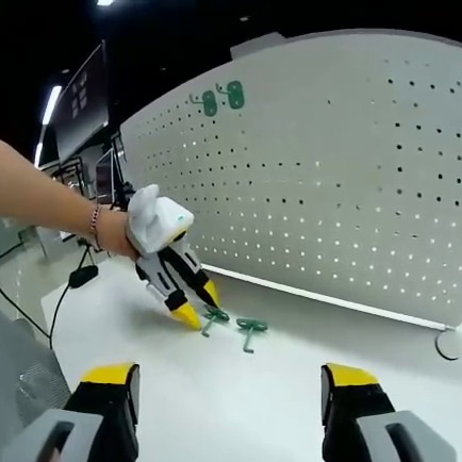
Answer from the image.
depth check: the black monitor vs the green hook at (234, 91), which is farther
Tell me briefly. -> The black monitor lies farther out.
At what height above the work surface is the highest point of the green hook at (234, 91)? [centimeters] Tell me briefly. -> Its top is 33.3 cm up.
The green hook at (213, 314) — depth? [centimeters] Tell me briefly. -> It's roughly 33.7 cm from the lens.
